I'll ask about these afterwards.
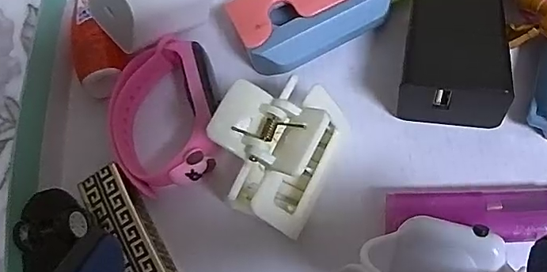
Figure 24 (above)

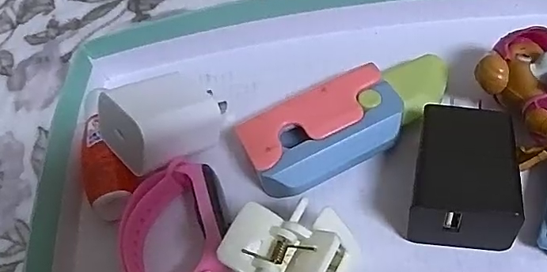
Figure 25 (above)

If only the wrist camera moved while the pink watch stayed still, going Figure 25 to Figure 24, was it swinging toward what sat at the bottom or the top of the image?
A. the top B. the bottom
B. the bottom

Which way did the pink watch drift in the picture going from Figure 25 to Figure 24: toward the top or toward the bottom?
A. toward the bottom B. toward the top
B. toward the top

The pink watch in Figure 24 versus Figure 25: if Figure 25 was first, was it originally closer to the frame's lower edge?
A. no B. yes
B. yes

